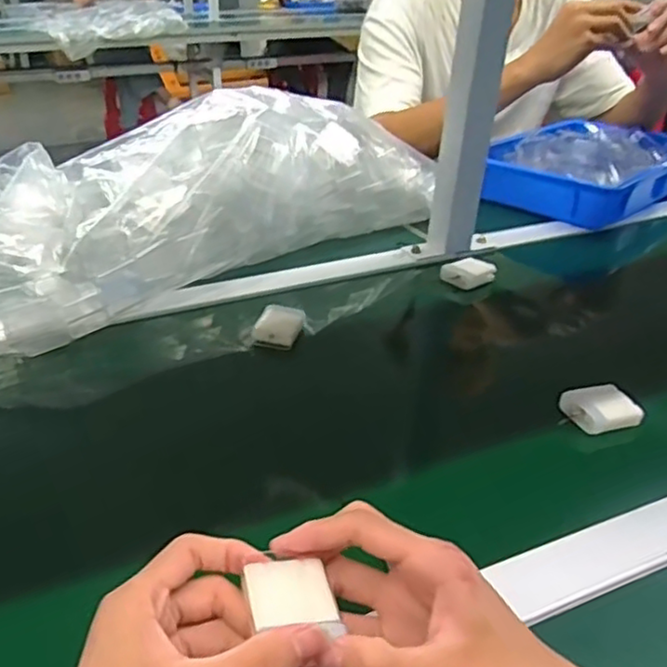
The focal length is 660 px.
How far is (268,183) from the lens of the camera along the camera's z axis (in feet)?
2.462

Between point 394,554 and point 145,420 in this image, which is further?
point 145,420

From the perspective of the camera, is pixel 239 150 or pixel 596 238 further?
pixel 596 238

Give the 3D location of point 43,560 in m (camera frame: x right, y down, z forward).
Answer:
(-0.516, 0.405, 1.105)

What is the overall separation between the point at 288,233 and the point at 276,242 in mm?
25

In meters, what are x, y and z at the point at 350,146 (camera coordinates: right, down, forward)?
(0.018, -0.228, 0.822)

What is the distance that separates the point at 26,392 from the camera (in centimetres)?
61.0

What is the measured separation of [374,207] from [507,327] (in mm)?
422

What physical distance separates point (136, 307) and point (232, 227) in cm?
13.6

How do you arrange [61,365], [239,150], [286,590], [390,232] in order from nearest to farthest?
[286,590], [61,365], [239,150], [390,232]

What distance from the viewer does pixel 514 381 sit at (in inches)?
53.22

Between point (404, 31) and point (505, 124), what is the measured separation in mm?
352

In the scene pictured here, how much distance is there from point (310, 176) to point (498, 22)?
0.245 meters

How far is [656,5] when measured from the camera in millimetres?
967

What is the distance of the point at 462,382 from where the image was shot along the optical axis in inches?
53.05

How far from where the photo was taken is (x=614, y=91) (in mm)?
1261

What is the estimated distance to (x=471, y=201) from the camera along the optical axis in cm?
81.3

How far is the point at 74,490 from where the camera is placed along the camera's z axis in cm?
111.1

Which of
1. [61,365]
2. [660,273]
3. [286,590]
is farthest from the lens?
[660,273]

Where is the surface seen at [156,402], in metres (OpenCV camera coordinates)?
(-0.313, 0.122, 1.130)

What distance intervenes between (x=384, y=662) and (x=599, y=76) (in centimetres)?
122.8

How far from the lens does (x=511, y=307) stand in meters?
1.158

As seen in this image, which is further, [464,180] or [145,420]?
[145,420]
